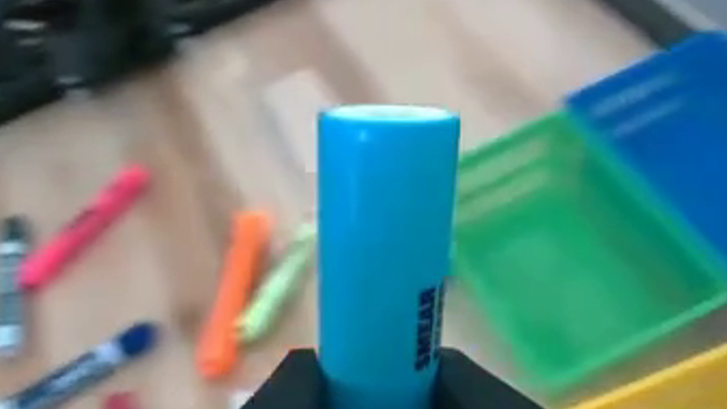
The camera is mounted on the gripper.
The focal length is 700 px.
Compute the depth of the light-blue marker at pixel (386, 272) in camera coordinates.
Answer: 86mm.
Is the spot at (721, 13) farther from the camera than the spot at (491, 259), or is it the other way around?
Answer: The spot at (721, 13).
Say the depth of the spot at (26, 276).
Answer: 486mm.
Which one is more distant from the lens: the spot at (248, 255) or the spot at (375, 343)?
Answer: The spot at (248, 255).
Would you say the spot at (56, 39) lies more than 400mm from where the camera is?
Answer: Yep.
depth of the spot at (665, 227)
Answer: 385mm.
